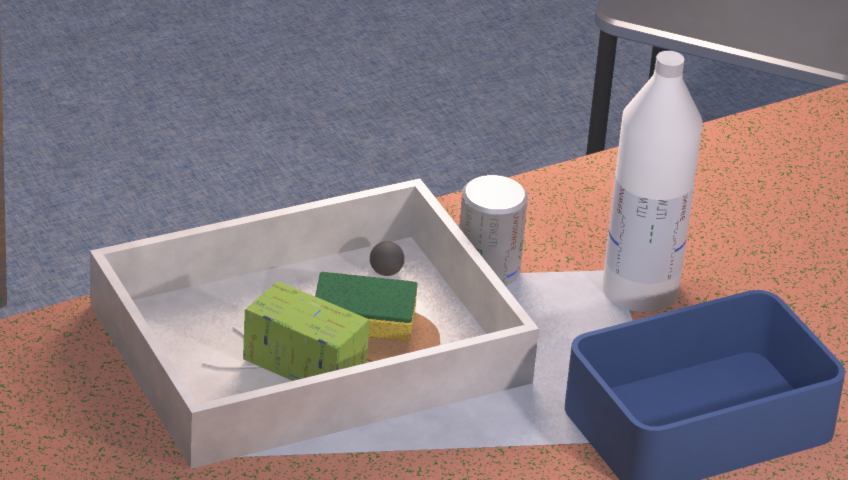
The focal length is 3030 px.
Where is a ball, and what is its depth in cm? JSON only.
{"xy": [387, 258], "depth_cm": 341.1}
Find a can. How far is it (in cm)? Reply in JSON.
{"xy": [496, 222], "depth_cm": 337.7}
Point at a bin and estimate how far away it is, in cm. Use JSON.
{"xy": [703, 389], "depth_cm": 330.6}
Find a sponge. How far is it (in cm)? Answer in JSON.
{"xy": [373, 301], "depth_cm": 333.8}
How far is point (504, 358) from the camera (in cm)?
326.0
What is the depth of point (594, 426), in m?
3.205
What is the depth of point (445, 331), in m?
3.361
